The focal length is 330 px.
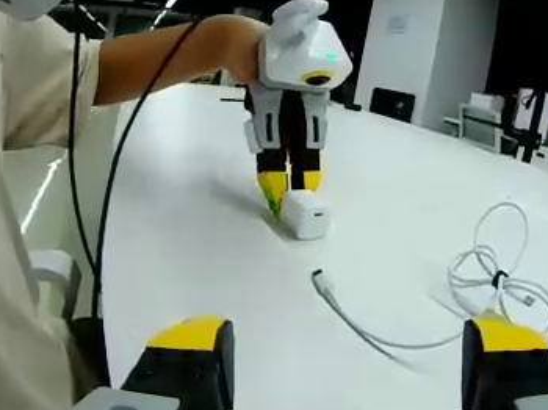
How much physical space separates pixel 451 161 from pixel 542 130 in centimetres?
192.8

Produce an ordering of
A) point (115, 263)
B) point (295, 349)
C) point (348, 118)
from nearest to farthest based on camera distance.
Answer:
point (295, 349) → point (115, 263) → point (348, 118)

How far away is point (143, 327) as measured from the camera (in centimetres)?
17.4

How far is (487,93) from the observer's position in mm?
2959

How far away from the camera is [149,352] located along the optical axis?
0.285 feet

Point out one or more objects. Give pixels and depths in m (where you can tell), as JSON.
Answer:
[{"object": "cable", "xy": [475, 279]}, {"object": "adapter", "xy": [306, 216], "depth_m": 0.284}]

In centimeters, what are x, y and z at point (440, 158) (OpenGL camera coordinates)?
(40.6, 10.8, -73.3)

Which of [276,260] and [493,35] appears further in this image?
[493,35]

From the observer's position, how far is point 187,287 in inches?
8.51

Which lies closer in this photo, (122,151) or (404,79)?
(122,151)

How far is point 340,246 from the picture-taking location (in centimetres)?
29.6

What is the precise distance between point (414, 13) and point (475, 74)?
961 mm

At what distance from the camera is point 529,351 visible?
0.068 metres

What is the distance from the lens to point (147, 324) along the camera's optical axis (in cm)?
17.7

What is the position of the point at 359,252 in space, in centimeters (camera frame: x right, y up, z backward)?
(7.5, -4.4, -28.8)

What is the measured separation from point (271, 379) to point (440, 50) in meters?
3.160

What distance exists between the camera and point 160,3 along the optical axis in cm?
506.7

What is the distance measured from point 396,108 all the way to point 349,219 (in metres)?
2.756
